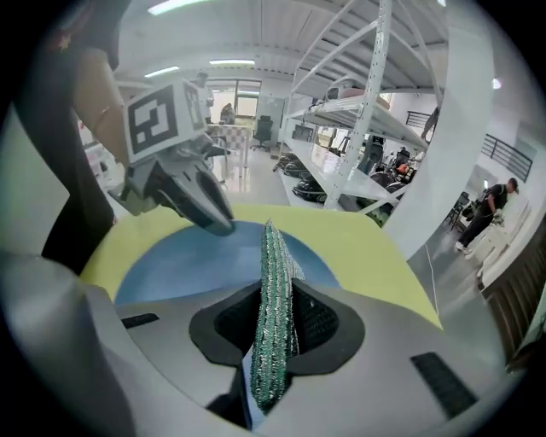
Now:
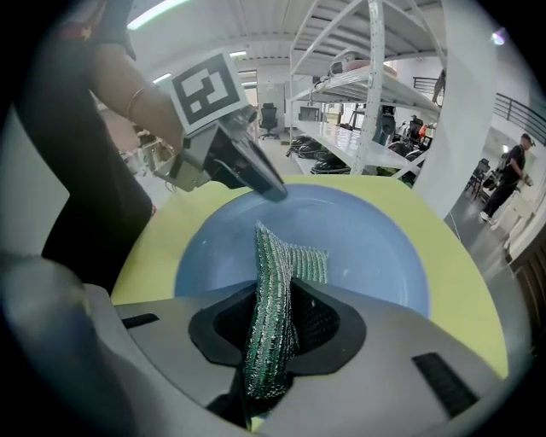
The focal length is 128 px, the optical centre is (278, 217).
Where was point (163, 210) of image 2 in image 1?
[123, 222]
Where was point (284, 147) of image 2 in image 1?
[273, 161]
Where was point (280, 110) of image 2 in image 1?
[276, 124]
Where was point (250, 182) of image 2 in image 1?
[190, 215]
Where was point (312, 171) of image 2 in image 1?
[293, 191]
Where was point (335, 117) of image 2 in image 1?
[327, 139]
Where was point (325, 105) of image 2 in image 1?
[318, 127]
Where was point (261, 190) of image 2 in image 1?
[203, 224]
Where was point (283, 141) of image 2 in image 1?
[273, 155]
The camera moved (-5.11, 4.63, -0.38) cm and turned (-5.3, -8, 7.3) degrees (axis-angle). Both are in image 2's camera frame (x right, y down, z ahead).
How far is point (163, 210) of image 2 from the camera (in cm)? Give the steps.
In image 1: (123, 222)
Lens distortion: too large to triangulate
Estimated depth ~ 21.9 cm
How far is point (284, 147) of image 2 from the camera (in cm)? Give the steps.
In image 1: (273, 161)
Lens distortion: too large to triangulate
Estimated depth ~ 278.9 cm
